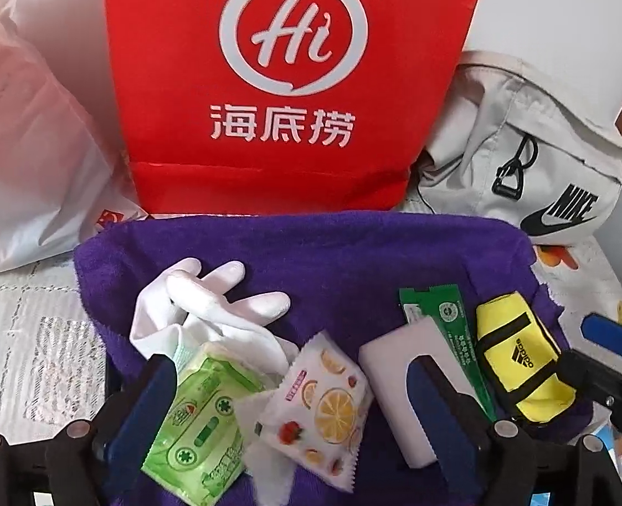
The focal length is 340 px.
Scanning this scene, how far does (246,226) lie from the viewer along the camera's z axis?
0.752ft

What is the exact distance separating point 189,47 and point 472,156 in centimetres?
24.9

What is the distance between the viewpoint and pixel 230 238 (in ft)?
0.752

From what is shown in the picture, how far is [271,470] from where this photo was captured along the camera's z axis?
0.128m

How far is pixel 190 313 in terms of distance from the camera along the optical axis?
0.552 feet

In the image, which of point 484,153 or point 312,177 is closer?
point 312,177

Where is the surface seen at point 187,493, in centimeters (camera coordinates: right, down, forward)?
(-5.5, 11.0, 12.0)

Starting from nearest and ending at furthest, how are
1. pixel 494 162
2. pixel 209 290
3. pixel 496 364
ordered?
pixel 209 290
pixel 496 364
pixel 494 162

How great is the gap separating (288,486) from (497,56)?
0.328 metres

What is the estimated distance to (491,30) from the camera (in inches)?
11.13

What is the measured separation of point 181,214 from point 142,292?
0.101 metres

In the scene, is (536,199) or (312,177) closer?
(312,177)

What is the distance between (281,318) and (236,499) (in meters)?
0.119

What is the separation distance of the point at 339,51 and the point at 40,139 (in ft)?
0.636

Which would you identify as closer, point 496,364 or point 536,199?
point 496,364

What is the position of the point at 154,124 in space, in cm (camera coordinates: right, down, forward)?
(-10.4, -8.8, 20.2)

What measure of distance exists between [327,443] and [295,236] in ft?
0.474

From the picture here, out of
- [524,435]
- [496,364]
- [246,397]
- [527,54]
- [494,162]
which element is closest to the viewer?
[524,435]

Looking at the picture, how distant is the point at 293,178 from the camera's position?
25.2 centimetres

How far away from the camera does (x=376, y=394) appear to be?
7.18 inches

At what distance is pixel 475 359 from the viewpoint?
0.723 ft

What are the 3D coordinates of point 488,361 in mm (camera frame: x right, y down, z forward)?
(129, 76, 213)

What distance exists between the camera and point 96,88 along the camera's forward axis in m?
0.195
